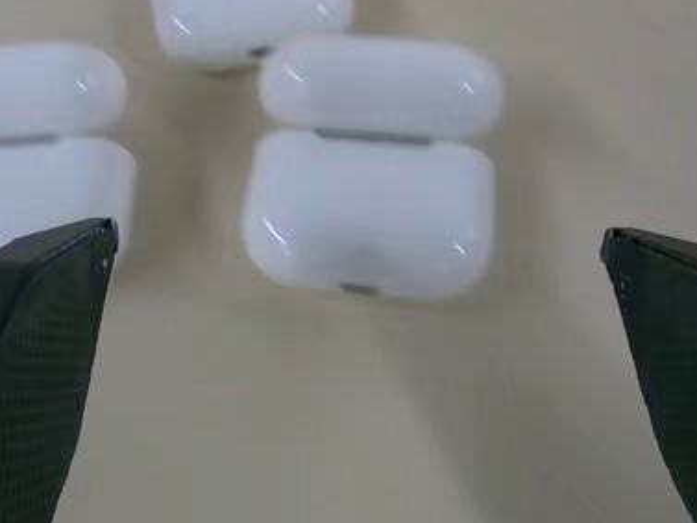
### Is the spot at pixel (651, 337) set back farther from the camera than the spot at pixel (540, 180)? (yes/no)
No.

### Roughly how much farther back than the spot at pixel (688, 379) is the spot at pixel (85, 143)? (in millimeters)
74 millimetres.

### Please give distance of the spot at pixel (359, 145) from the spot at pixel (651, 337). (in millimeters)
81 millimetres.

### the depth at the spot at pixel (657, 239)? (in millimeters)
96 millimetres.

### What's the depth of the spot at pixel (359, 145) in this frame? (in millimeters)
156 millimetres.

